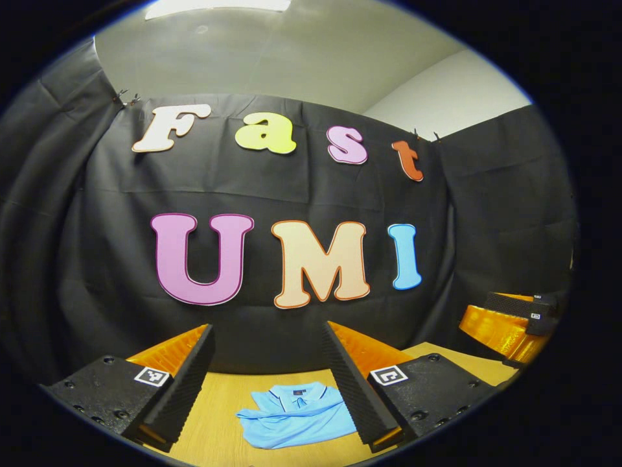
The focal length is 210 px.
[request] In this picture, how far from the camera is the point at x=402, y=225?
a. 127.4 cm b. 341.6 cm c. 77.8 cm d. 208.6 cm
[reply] c
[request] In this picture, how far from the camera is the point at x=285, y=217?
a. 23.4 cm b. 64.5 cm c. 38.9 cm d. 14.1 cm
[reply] b
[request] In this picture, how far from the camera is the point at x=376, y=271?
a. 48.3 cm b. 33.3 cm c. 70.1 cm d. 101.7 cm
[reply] c
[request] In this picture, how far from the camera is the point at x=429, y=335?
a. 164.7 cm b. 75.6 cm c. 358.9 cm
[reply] b
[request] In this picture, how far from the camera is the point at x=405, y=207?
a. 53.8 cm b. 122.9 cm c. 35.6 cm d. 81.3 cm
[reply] d
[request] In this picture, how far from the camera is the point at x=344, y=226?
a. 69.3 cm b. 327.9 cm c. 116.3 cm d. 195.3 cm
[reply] a
